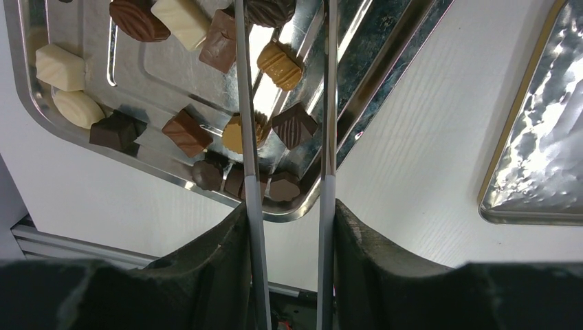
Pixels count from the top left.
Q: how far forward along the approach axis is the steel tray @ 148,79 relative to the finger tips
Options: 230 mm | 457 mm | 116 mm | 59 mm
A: 116 mm
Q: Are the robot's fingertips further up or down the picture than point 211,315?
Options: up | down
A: up
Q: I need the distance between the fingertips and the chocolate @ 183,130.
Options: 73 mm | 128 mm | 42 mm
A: 128 mm
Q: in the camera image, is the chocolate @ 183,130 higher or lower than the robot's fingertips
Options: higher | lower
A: higher
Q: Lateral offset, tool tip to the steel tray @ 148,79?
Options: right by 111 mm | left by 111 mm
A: left by 111 mm
